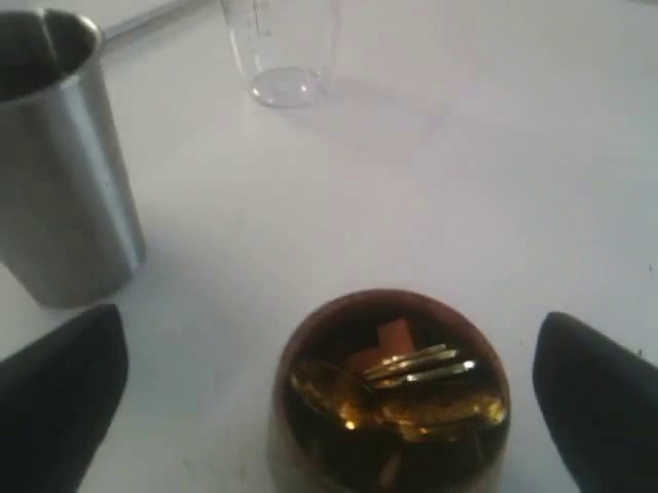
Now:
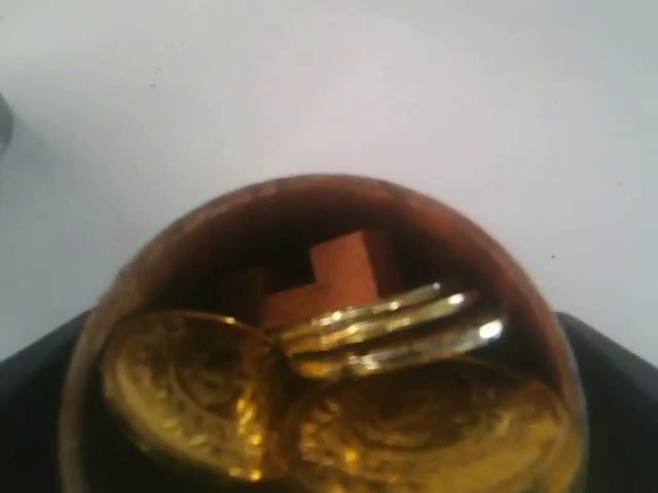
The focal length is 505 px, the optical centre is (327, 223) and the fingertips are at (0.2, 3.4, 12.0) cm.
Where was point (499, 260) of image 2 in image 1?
[474, 333]
